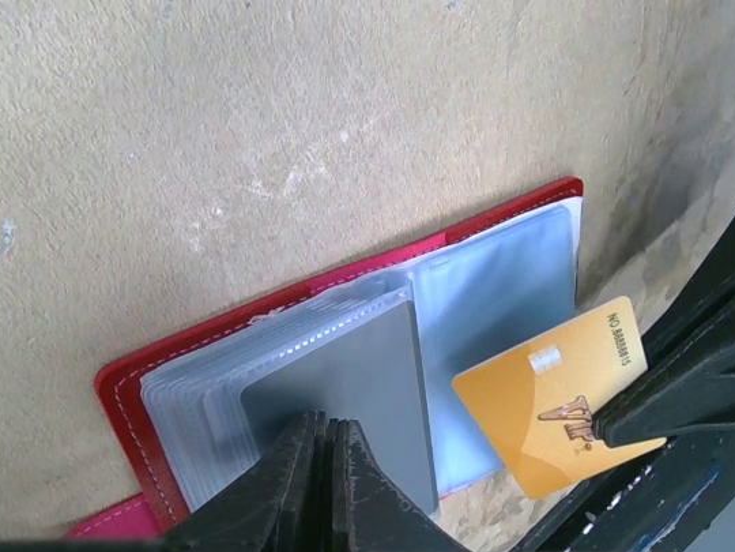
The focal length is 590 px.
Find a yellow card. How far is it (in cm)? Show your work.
Location: (549, 395)
Edge pixels: (491, 441), (646, 368)
Size in pixels = √((646 − 491)² + (441 − 368)²) = 171 px
Physical size ≈ 5.3 cm
Distance from the camera = focal length × physical size / size in pixels = 590 × 5.3 / 171 = 18.3 cm
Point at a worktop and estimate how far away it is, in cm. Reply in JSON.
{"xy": [113, 164], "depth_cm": 12.2}
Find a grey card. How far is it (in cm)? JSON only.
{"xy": [358, 368], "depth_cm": 15.7}
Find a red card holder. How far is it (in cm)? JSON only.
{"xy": [129, 395], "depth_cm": 13.9}
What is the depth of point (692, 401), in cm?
17.8
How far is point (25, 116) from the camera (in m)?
0.111
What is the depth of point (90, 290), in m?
0.130
